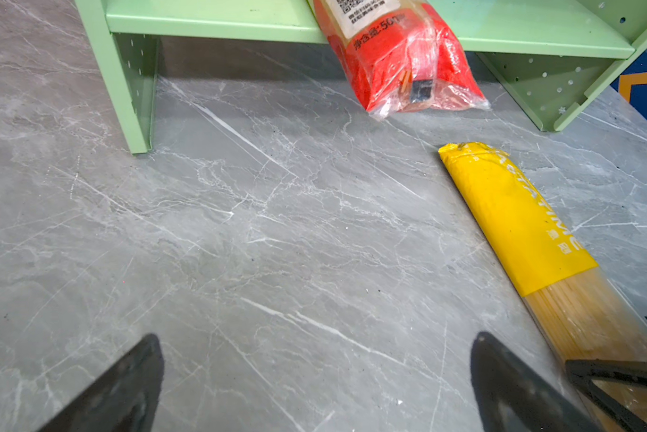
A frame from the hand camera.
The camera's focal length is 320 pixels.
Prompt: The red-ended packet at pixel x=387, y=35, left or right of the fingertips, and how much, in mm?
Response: 39 mm to the right

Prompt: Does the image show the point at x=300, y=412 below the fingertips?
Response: yes

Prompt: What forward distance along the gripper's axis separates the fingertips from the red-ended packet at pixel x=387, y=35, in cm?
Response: 12.1 cm

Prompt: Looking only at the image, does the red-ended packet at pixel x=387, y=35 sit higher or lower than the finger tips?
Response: higher

